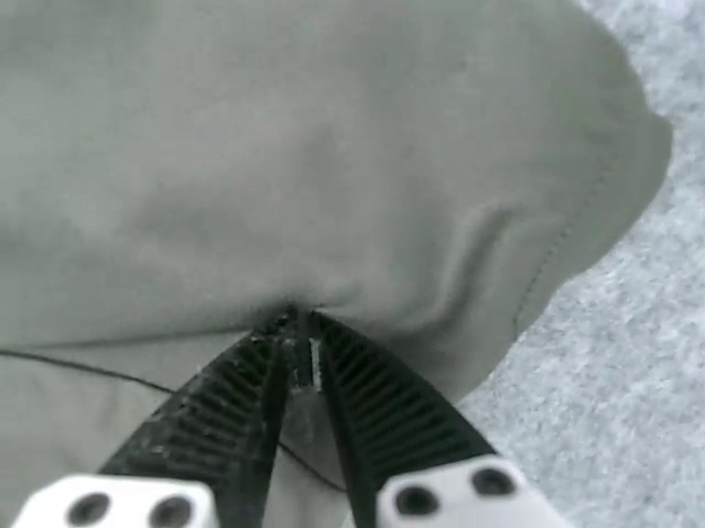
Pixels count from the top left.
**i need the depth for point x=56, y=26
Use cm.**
9.9 cm

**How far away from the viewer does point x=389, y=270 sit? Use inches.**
4.6 in

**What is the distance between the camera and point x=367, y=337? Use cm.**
12.2 cm

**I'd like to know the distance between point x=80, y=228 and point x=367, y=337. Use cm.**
6.9 cm

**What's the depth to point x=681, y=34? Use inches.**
4.2 in

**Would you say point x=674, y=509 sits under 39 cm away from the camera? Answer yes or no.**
yes

